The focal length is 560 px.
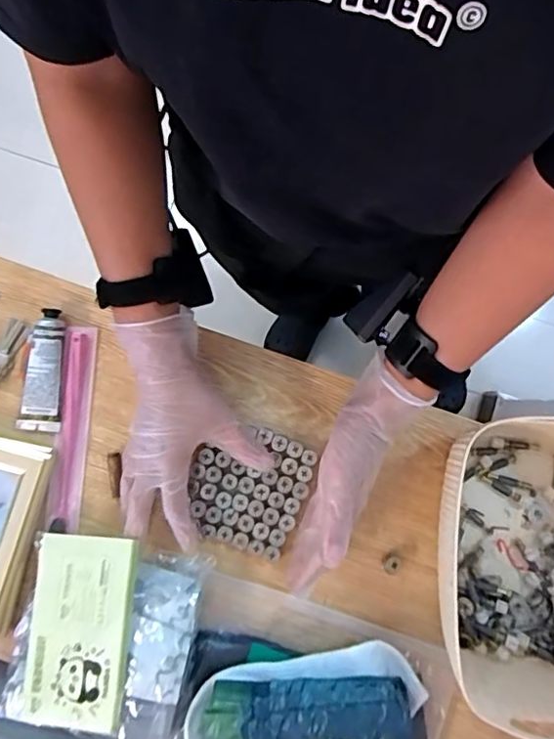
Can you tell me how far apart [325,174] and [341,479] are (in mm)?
223

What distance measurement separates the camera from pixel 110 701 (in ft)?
1.574

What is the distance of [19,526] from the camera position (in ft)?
1.670

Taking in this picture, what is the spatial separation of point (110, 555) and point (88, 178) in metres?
0.300

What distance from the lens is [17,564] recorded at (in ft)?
1.683

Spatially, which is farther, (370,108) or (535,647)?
(535,647)

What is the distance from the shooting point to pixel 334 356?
51.13 inches

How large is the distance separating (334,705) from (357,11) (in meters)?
0.463

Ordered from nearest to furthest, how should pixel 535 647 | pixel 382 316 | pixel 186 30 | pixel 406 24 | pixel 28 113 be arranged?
pixel 406 24 < pixel 186 30 < pixel 382 316 < pixel 535 647 < pixel 28 113

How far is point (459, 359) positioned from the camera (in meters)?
0.400

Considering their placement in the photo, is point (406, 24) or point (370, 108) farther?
point (370, 108)

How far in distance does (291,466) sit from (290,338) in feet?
2.765

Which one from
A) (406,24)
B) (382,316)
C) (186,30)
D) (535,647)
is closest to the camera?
(406,24)

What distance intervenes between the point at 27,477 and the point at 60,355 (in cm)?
10.7

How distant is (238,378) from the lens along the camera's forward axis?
53.0 centimetres

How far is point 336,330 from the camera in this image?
1.314m

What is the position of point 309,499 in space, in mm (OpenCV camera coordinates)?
(30, 110, 511)

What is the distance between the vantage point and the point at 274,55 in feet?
0.809

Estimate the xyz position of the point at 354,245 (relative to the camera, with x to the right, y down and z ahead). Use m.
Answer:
(0.061, -0.099, 0.429)

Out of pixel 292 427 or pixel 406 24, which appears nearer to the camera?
pixel 406 24

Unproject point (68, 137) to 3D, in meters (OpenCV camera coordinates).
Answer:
(-0.142, -0.161, 0.374)

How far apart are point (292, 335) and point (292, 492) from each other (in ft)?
2.797

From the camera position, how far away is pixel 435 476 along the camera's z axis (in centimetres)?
51.3
